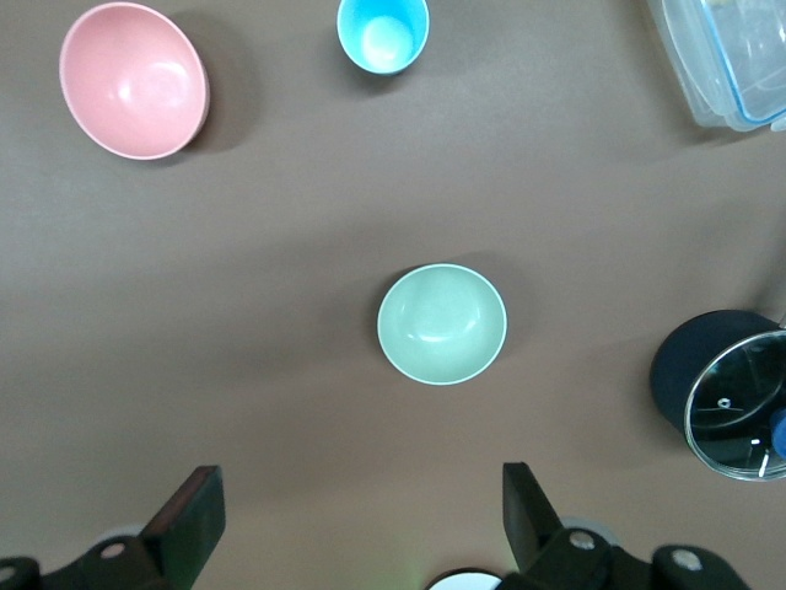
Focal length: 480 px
If I want the jaws centered on the blue bowl located at 383,33 vertically in the wrist view, how far up or down do I go?
A) 28.0 cm up B) 28.0 cm down

A

Operator check: the green bowl located at 443,320 left or right of TCP?
A) right B) left

A

Along the tool's pointing axis, how far past the tip is the blue bowl located at 383,33?
A) 112.9 cm B) 33.2 cm C) 208.2 cm D) 61.2 cm

B

How far must the end effector move forward until its tips are level with the green bowl located at 443,320?
A) 38.3 cm B) 69.7 cm

A

